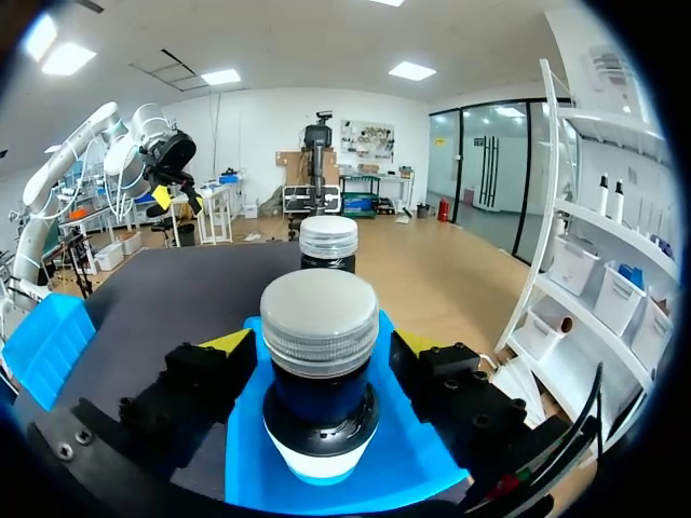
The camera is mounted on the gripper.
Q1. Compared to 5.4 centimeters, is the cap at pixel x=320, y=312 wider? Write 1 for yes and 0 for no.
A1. 0

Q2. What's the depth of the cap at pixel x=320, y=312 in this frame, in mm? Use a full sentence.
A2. Seen from the camera, the cap at pixel x=320, y=312 lies at a depth of 74 millimeters.

